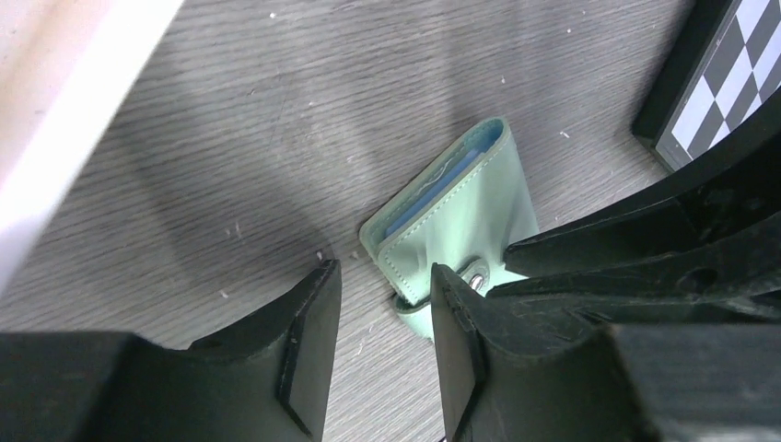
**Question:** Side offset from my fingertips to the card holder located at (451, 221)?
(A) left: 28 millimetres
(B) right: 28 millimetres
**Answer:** (B)

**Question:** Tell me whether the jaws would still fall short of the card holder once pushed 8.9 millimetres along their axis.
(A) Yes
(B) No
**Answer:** (A)

